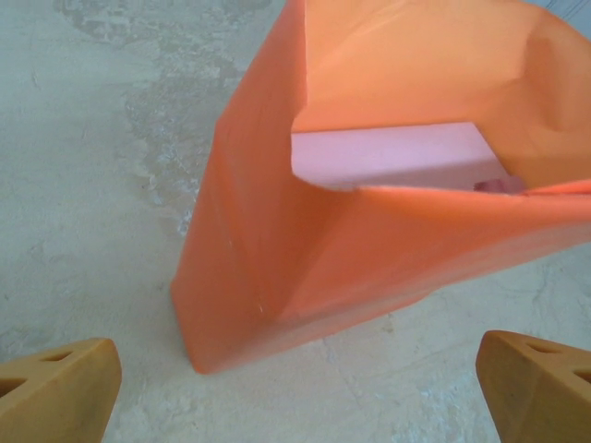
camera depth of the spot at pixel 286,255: 85 mm
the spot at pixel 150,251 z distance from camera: 256 mm
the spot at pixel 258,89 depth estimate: 88 mm
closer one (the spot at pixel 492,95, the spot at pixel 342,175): the spot at pixel 342,175
